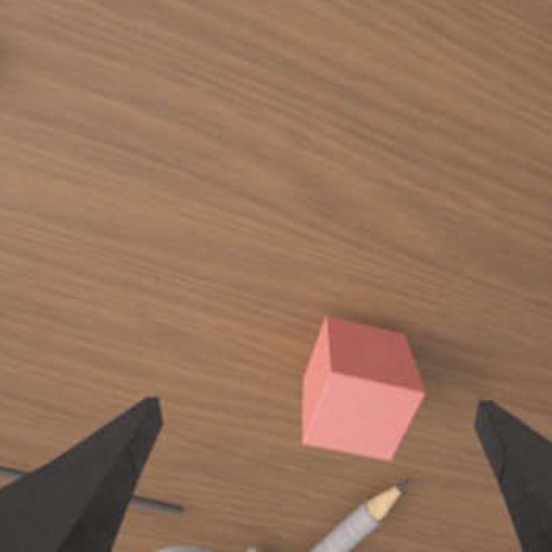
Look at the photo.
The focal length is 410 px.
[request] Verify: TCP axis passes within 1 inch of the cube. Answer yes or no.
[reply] No
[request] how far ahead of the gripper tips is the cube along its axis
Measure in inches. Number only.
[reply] 2.7
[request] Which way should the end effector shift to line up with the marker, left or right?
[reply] right
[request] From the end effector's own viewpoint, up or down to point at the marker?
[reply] down
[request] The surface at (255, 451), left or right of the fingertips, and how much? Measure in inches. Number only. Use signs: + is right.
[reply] -1.8
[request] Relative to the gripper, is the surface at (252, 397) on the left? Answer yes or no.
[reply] Yes
